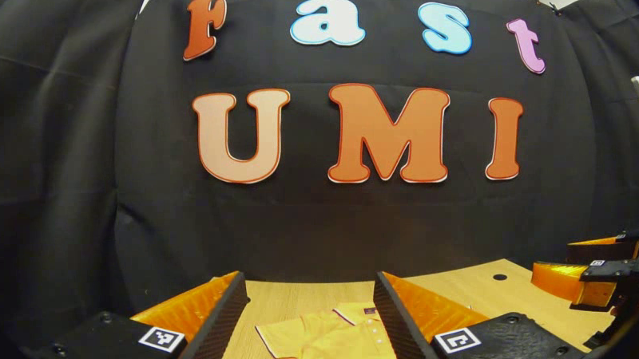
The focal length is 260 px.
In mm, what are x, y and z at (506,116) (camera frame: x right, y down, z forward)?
(664, -238, 701)

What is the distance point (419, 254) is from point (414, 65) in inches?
28.13

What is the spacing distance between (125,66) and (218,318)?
109.7 centimetres

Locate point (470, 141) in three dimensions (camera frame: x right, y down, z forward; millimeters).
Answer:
(489, -132, 716)

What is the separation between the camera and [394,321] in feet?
0.347

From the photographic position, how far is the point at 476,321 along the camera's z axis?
3.15 inches

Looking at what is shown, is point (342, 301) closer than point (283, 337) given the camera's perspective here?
No

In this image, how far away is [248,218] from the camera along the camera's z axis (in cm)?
75.6

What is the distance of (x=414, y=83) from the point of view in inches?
28.30

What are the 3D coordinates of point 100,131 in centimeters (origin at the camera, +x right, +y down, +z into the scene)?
(-75.0, -17.5, 61.9)

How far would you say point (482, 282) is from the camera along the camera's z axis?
2.275 ft

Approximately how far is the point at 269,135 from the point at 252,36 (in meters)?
0.400

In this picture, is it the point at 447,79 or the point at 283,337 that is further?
the point at 447,79

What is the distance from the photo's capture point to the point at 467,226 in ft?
2.463

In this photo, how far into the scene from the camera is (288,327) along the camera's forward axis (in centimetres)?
54.6

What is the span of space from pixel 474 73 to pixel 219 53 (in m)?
0.874

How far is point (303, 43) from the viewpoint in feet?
2.312

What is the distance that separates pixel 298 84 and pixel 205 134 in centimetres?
32.8

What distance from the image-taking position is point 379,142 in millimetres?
709

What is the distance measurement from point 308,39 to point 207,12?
0.442m
